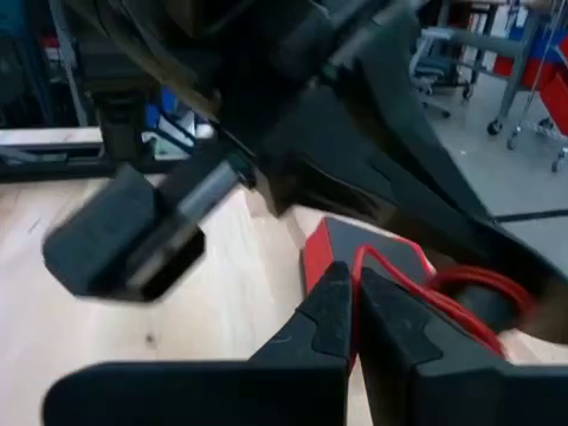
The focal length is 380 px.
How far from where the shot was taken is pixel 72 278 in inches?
3.99

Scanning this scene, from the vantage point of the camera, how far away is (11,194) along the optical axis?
0.446 meters

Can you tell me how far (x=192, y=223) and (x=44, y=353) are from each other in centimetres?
20.9

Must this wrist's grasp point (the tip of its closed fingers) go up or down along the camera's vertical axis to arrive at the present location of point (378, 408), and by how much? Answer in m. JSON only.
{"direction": "down", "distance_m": 0.021}

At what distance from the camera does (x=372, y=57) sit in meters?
0.116

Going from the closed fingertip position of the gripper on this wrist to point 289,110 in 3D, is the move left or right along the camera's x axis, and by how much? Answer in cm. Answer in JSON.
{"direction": "left", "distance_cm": 1.8}

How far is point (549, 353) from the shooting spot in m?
0.267

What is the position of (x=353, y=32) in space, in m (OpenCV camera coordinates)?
(0.023, -0.059, 0.124)

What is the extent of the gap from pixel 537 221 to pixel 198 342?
210.3 cm

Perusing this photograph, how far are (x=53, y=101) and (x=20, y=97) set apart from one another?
0.149m

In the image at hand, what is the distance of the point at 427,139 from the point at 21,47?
96.12 inches

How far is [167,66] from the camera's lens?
130 millimetres

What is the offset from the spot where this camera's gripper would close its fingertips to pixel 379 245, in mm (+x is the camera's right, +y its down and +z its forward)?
(61, 8, 212)

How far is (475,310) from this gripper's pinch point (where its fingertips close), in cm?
4.4

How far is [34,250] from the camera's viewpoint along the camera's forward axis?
36.1cm

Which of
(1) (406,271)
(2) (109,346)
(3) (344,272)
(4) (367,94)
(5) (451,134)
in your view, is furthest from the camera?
(5) (451,134)

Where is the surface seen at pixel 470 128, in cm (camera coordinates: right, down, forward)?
(156.6, -71.1, 308.8)

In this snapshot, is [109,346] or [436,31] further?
[436,31]

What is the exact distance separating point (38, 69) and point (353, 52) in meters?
2.488

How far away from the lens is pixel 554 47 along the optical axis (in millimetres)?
2444

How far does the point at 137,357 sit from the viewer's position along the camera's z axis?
0.867 ft

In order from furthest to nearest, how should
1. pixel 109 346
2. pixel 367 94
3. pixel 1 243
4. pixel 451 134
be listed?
pixel 451 134, pixel 1 243, pixel 109 346, pixel 367 94

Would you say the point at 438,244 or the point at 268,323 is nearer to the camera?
the point at 438,244

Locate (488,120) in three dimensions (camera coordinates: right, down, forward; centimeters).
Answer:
(183.0, -83.3, 327.8)

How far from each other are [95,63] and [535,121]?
3283mm

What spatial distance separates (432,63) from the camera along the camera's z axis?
3.219m

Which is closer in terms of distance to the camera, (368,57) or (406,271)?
(368,57)
